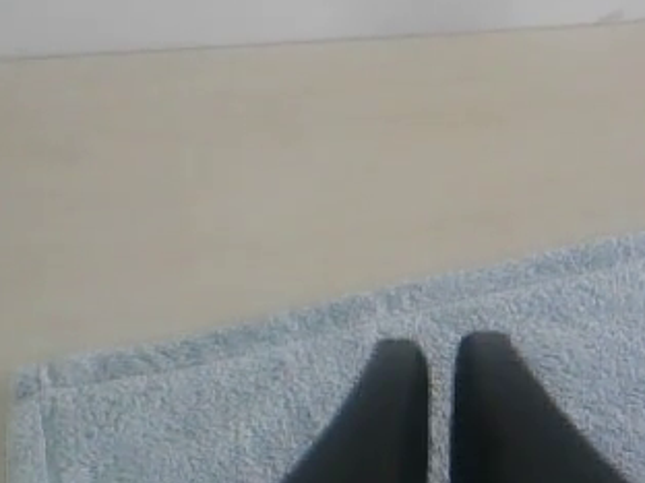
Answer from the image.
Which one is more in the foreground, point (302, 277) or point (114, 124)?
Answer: point (302, 277)
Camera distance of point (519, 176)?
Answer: 625 millimeters
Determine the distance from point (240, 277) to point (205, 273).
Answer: 19 millimeters
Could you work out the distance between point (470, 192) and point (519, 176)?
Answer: 37 millimeters
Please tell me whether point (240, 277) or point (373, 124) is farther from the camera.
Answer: point (373, 124)
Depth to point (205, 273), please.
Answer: 564 millimeters
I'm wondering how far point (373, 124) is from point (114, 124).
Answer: 161 millimeters
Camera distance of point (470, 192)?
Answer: 612 millimeters
